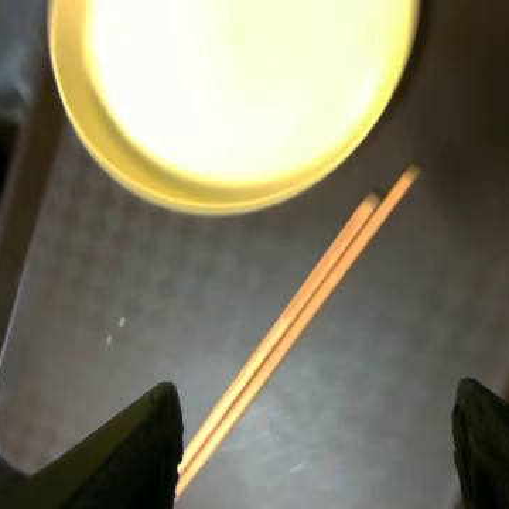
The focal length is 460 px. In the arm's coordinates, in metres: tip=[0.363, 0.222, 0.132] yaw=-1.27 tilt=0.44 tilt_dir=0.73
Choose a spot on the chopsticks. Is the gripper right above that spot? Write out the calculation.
Chopsticks: at (300, 318)
Spot straight below the gripper: (364, 312)
Gap right in the image: about -0.033 m
Gap up in the image: about -0.004 m
Image right, in the arm's axes = (cos(yaw), sin(yaw)) = (cos(-1.27), sin(-1.27)) = (0.296, -0.955)
Image up, in the arm's axes = (-sin(yaw), cos(yaw)) = (0.955, 0.296)
Move = gap right * image right + gap up * image up = -0.033 * (0.296, -0.955) + (-0.004) * (0.955, 0.296) = (-0.014, 0.030) m
Goal = tip + move = (0.363, 0.222) + (-0.014, 0.030) = (0.349, 0.252) m
Length of the move = sqrt((-0.014)^2 + 0.030^2) = 0.033 m
Lined up (within 0.02 m)? 0.033 >= 0.02, so no
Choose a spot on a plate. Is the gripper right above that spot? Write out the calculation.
Plate: at (236, 85)
Spot straight below the gripper: (364, 312)
Gap right in the image: about -0.067 m
Gap up in the image: about 0.118 m
Image right, in the arm's axes = (cos(yaw), sin(yaw)) = (cos(-1.27), sin(-1.27)) = (0.296, -0.955)
Image up, in the arm's axes = (-sin(yaw), cos(yaw)) = (0.955, 0.296)
Move = gap right * image right + gap up * image up = -0.067 * (0.296, -0.955) + 0.118 * (0.955, 0.296) = (0.093, 0.099) m
Goal = tip + move = (0.363, 0.222) + (0.093, 0.099) = (0.456, 0.321) m
Length of the move = sqrt(0.093^2 + 0.099^2) = 0.136 m
Lined up (within 0.02 m)? 0.136 >= 0.02, so no
